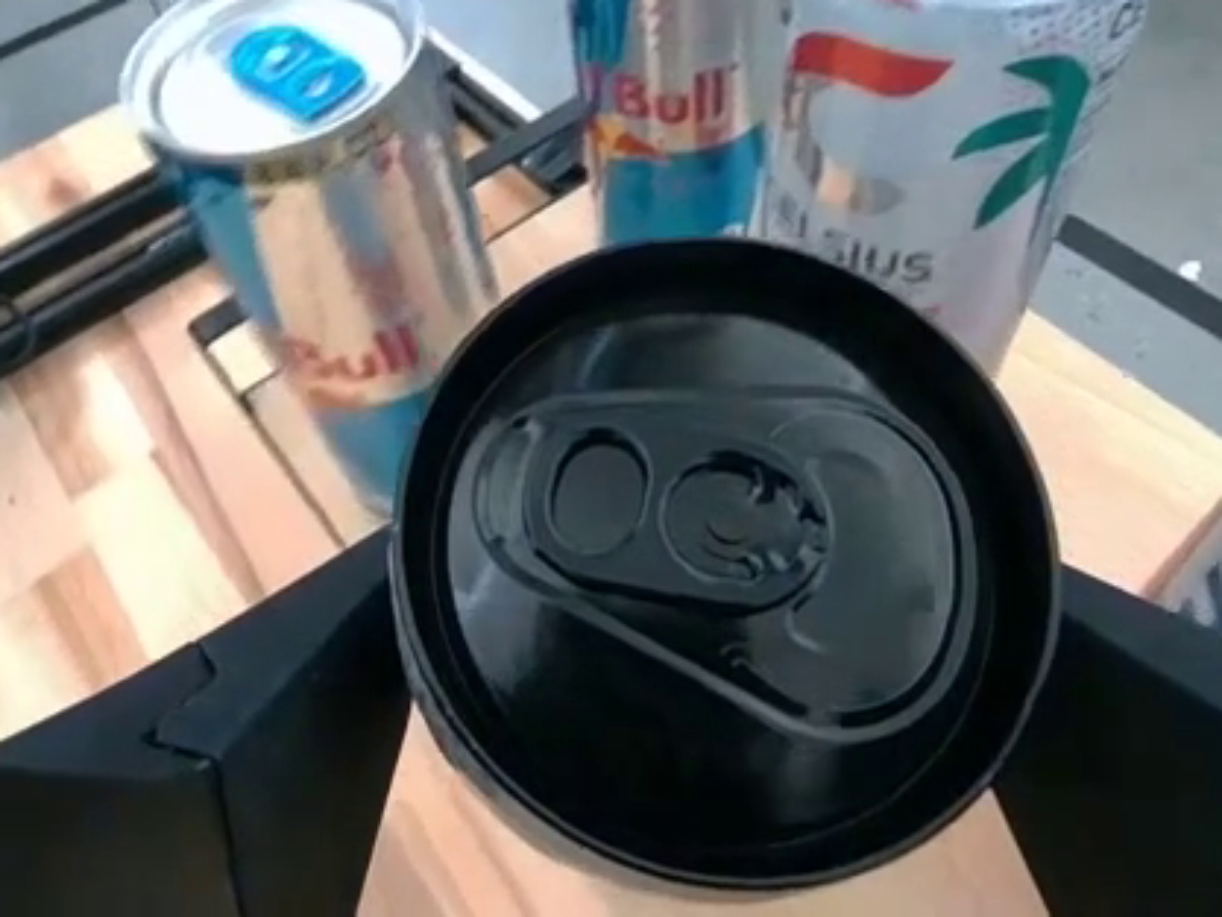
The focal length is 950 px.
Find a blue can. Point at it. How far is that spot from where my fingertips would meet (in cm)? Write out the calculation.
Where the fingertips would meet: at (690, 558), depth: about 10.9 cm
Blue can: at (276, 83), depth: about 15.7 cm
Forward = object depth - fingertip depth = 15.7 - 10.9 = 4.8 cm
Right of the fingertips: about -6.4 cm
Down from the fingertips: about -7.1 cm
Straight-line distance = sqrt(forward^2 + right^2 + down^2) = sqrt(4.8^2 + (-6.4)^2 + (-7.1)^2) = 10.7 cm
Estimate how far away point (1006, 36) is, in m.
0.129
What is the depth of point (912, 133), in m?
0.143
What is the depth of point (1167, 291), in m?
1.499
